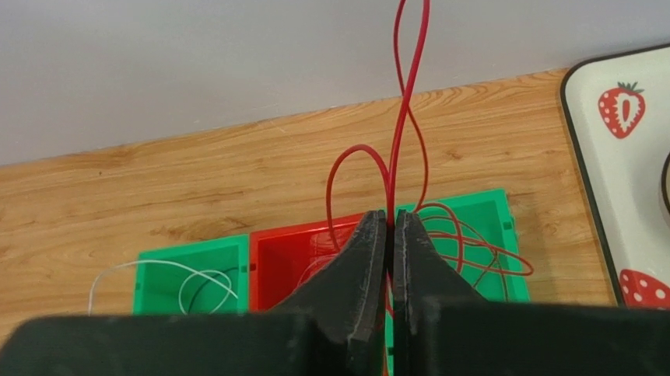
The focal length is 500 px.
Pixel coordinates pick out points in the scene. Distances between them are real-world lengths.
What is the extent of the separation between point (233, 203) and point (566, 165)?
14.75 inches

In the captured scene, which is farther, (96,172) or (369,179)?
(96,172)

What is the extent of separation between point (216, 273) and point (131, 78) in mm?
228

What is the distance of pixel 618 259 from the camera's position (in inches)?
17.40

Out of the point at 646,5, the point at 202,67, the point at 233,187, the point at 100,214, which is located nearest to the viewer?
the point at 646,5

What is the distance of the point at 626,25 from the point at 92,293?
661 millimetres

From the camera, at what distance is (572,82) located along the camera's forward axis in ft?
1.680

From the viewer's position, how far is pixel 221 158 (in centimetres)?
63.7

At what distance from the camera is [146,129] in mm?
663

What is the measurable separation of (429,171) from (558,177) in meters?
0.135

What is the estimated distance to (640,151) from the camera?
1.548 ft

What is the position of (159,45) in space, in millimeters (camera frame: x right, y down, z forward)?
(-170, -141, 508)

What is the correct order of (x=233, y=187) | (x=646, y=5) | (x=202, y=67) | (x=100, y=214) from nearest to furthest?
(x=646, y=5) < (x=202, y=67) < (x=233, y=187) < (x=100, y=214)

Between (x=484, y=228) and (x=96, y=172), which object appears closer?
(x=484, y=228)

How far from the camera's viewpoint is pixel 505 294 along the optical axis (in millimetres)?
462

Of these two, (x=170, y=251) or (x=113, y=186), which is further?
(x=113, y=186)

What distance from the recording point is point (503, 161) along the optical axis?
0.519m

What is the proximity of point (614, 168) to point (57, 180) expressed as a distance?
27.17 inches

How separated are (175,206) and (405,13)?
0.360 metres

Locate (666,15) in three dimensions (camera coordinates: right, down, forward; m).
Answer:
(0.330, -0.172, 0.458)

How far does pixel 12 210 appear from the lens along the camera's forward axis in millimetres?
716

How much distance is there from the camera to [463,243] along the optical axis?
484 millimetres

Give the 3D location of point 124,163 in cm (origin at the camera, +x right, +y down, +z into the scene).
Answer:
(-27.3, -3.3, 68.6)
